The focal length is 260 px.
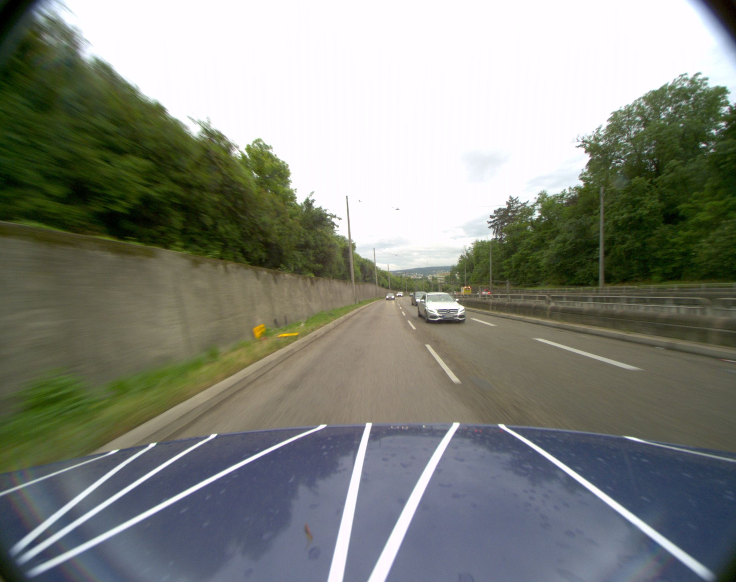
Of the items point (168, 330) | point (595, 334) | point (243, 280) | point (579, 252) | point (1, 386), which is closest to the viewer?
point (1, 386)

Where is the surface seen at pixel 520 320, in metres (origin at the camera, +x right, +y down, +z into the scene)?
(7.22, 1.24, 12.31)

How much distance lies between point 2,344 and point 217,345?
337 cm

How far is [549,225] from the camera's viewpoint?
48.4 meters

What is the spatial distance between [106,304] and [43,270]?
0.79m

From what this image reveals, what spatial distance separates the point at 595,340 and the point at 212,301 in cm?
1104

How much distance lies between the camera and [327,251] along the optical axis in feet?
69.5

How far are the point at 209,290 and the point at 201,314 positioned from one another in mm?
645

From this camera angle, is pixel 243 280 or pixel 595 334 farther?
pixel 595 334

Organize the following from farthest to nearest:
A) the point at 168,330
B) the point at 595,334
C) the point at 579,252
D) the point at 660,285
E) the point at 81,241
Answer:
the point at 579,252
the point at 660,285
the point at 595,334
the point at 81,241
the point at 168,330

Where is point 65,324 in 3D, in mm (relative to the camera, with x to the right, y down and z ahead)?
(-3856, 395, 3279)

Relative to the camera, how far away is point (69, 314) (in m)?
3.33

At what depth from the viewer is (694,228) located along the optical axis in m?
24.4

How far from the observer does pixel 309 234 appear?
17.6 meters

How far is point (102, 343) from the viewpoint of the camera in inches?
144

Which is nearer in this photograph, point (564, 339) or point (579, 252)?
point (564, 339)

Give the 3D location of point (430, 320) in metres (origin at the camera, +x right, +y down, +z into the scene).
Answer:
(3.07, 1.31, 12.95)

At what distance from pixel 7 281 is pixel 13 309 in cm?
31

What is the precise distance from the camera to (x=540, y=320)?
1141cm

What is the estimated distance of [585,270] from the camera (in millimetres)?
31894

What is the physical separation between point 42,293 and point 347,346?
6010mm

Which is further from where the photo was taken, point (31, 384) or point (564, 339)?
point (564, 339)

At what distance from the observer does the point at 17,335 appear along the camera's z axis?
9.33ft
